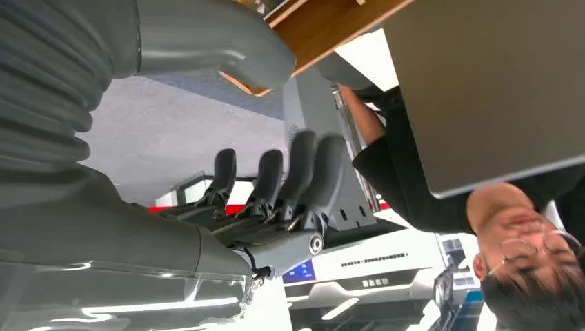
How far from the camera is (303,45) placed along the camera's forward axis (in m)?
0.190

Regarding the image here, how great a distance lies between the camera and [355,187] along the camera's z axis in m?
1.245
